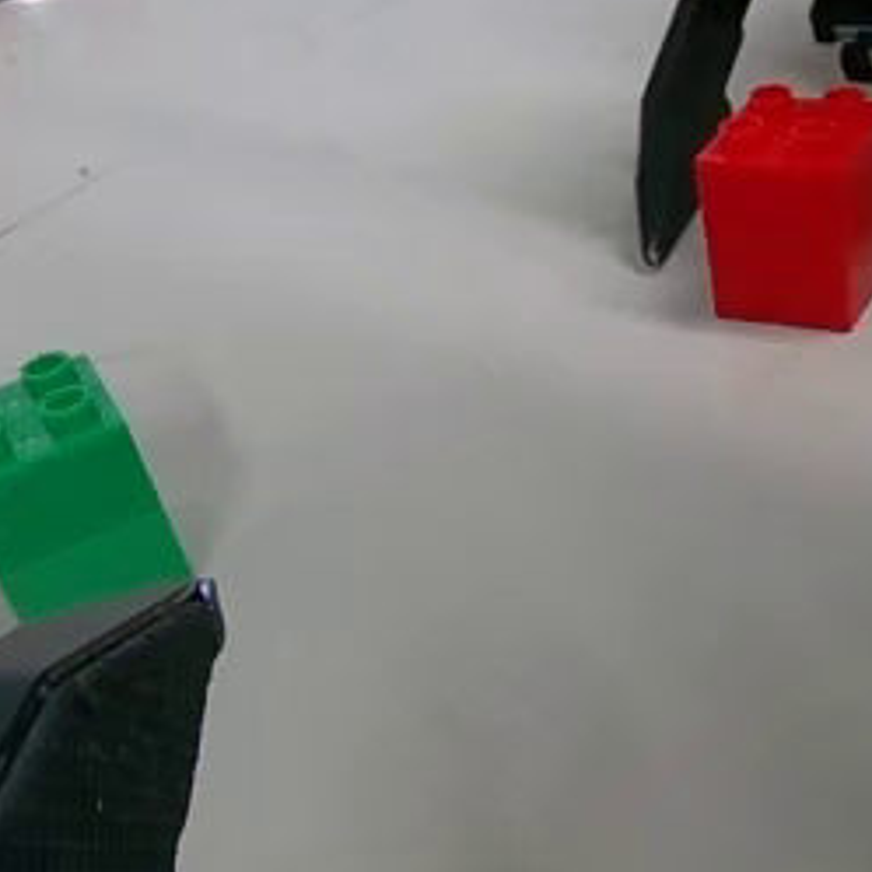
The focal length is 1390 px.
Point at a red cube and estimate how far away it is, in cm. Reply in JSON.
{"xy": [800, 187], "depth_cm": 26.4}
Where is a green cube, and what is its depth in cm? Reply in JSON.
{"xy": [54, 492], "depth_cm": 23.5}
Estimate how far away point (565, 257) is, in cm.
32.5
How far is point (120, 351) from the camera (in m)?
0.328
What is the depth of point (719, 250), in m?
0.281
